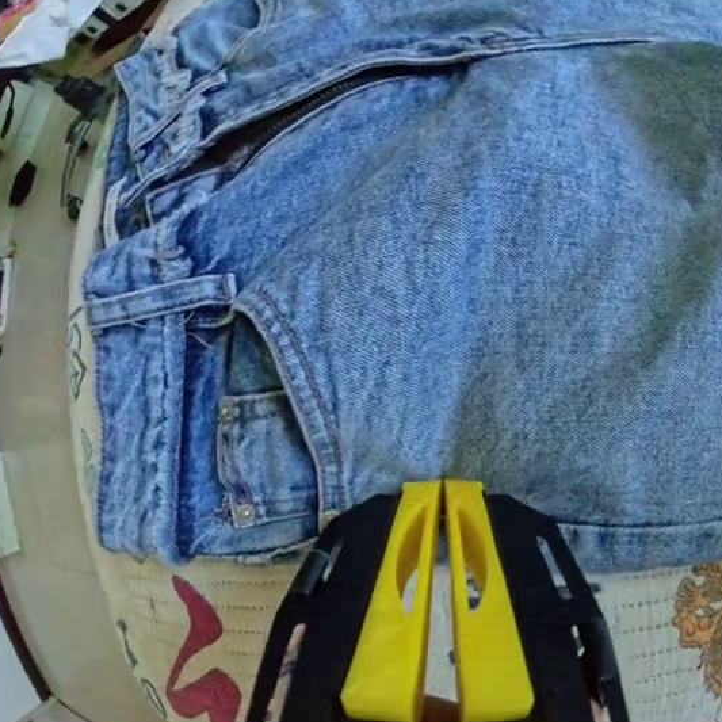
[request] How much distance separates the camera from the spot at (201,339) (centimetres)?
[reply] Around 15.3 centimetres
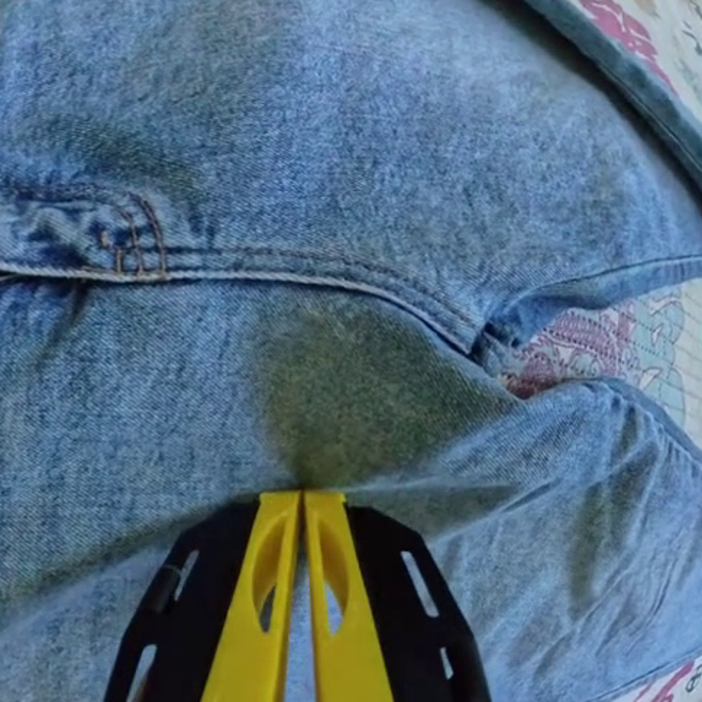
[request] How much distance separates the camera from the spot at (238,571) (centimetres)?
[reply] Around 7.8 centimetres
